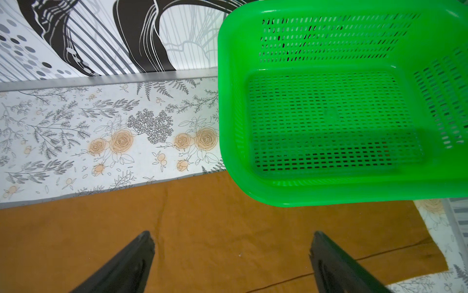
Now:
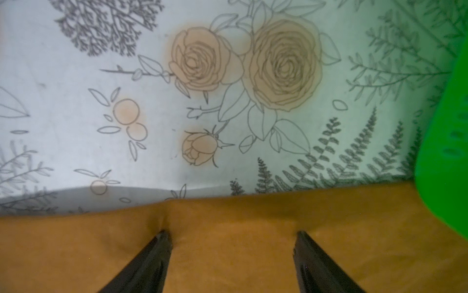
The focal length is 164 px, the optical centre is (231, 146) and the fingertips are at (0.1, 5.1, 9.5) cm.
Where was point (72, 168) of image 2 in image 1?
[142, 176]
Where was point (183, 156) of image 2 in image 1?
[177, 168]
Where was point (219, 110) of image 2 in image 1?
[188, 153]
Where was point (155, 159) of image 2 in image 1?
[168, 170]
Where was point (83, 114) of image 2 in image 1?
[149, 159]
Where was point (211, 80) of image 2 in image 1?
[185, 145]
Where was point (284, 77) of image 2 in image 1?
[206, 141]
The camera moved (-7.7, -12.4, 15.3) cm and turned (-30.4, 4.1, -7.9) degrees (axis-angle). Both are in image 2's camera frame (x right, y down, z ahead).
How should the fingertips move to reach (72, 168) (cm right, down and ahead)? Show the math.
In image 1: (142, 176)
Lens distortion: small
Corrected for the turn = (142, 176) rotated by (30.4, -4.1, 7.9) degrees = (122, 70)
Parallax in y = 70 - 168 = -98 px
Pixels from centre = 70 - 146 = -76 px
Depth = (focal length * move down - pixels from centre * move ahead) / parallax = (164 * (-12.4) - (-76) * 15.3) / (-98) = (-2033.6 - (-1162.8)) / (-98) = -870.8 / (-98) = 8.9 cm
Right of the camera = (x - centre x) * depth / focal length = (72 - 231) * 8.9 / 164 = -8.6 cm
Down from the camera = (y - centre y) * depth / focal length = (168 - 146) * 8.9 / 164 = 1.2 cm
Offset = (right, down, depth) - fingertips = (-8.6, 1.2, 8.9) - (0.1, 5.1, 9.5) = (-8.7, -3.9, -0.6) cm
Is that point where the fingertips would close? no
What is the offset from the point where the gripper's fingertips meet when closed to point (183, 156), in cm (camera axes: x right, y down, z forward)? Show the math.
In image 1: (177, 168)
Lens distortion: small
Corrected for the turn = (177, 168) rotated by (30.4, -4.1, 7.9) degrees = (162, 67)
Parallax in y = 67 - 156 = -89 px
Pixels from centre = 67 - 146 = -79 px
Depth = (focal length * move down - pixels from centre * move ahead) / parallax = (164 * (-12.4) - (-79) * 15.3) / (-89) = (-2033.6 - (-1208.7)) / (-89) = -824.9 / (-89) = 9.3 cm
Right of the camera = (x - centre x) * depth / focal length = (183 - 231) * 9.3 / 164 = -2.7 cm
Down from the camera = (y - centre y) * depth / focal length = (156 - 146) * 9.3 / 164 = 0.6 cm
Offset = (right, down, depth) - fingertips = (-2.7, 0.6, 9.3) - (0.1, 5.1, 9.5) = (-2.8, -4.5, -0.2) cm
Is that point where the fingertips would close? no
